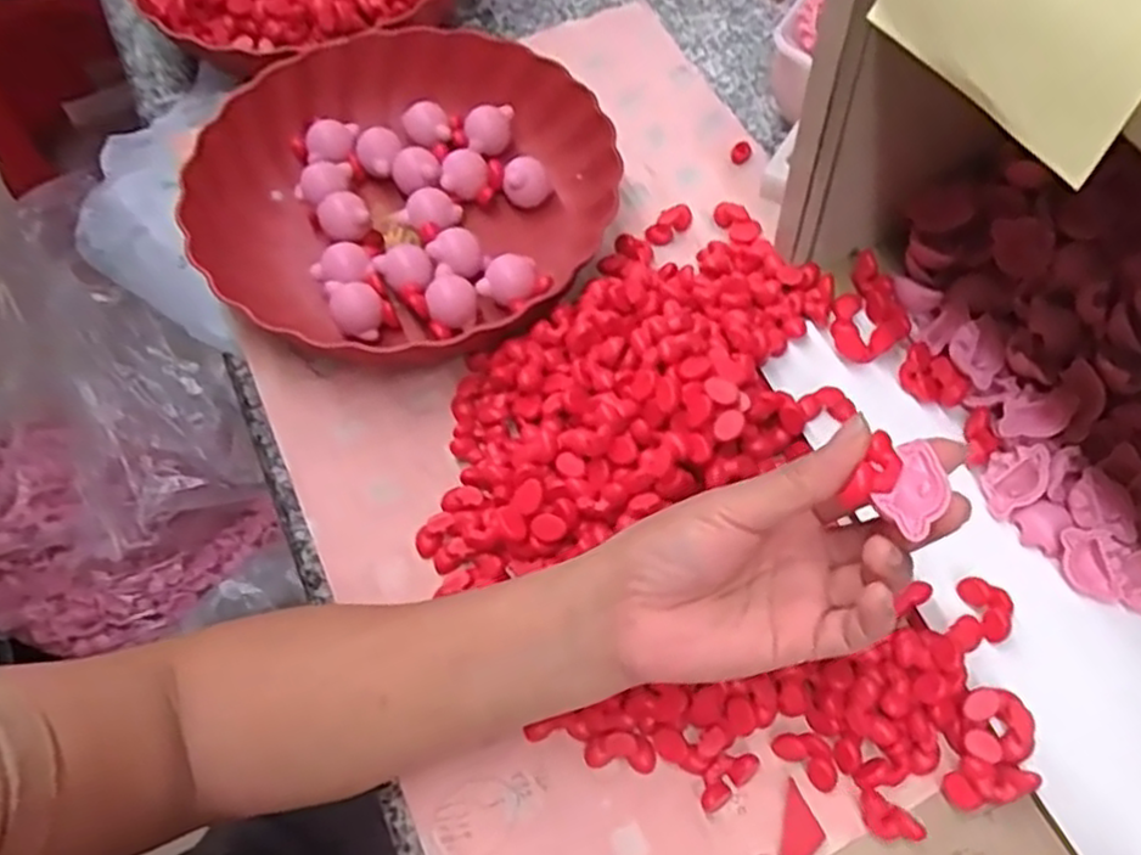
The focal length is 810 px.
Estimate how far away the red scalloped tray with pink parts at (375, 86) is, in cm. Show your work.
Edges: (179, 196), (619, 196)
Physical size: about 26.2 cm
Apparent size = 619 - 179 = 440 px
Depth = focal length * physical size / apparent size = 810 * 26.2 / 440 = 48.2 cm
